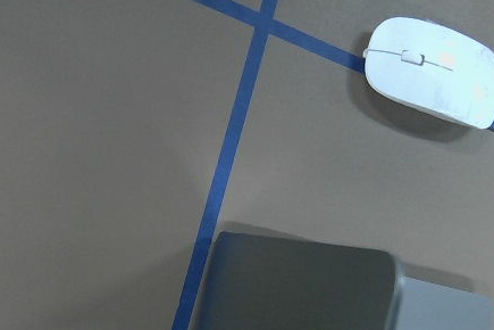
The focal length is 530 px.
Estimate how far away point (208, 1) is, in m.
0.325
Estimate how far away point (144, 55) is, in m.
0.313
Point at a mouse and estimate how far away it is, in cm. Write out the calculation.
Location: (428, 67)
Edge pixels: (420, 109), (450, 29)
Size in pixels = sqrt((450 - 420)**2 + (109 - 29)**2) = 85 px
Physical size ~ 5.9 cm
Distance = focal length * physical size / size in pixels = 530 * 5.9 / 85 = 36.8 cm
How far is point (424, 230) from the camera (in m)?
0.371
